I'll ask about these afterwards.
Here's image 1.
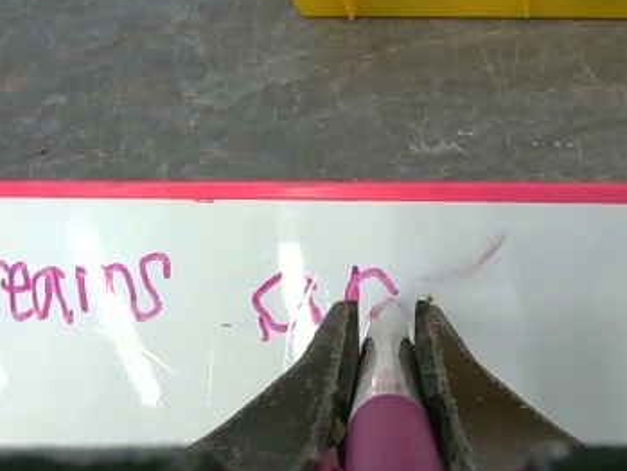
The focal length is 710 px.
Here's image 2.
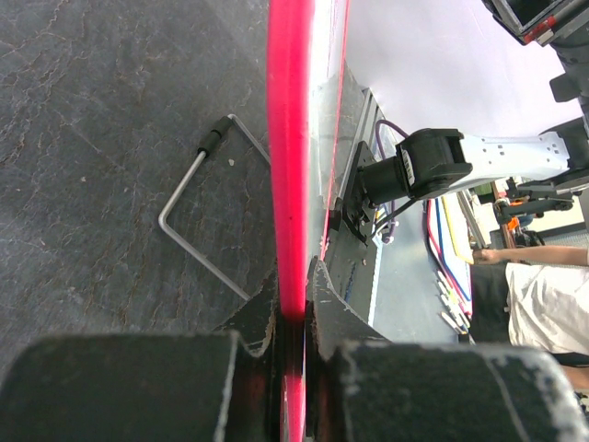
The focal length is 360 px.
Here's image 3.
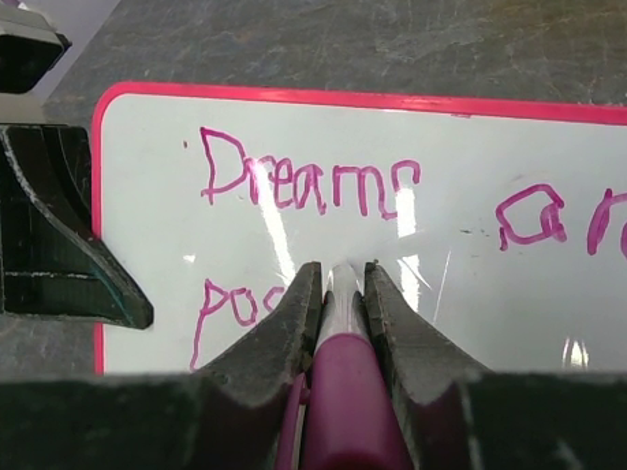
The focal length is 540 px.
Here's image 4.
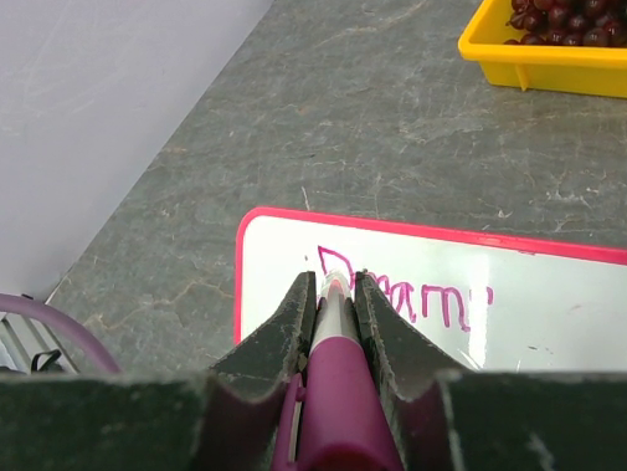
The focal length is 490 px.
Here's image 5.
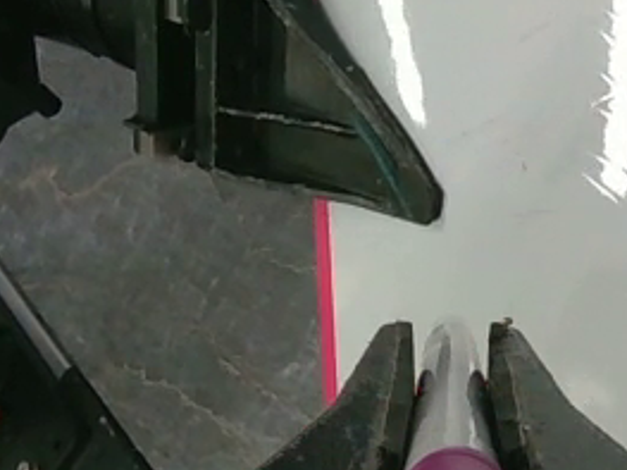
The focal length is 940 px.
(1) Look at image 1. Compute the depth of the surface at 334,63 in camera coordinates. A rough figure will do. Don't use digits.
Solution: Fifty centimetres
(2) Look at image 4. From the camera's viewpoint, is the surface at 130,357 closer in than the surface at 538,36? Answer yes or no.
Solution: No
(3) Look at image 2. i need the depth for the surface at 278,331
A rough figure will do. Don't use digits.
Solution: Nine centimetres
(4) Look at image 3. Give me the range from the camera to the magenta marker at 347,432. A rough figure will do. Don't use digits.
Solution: Seven centimetres
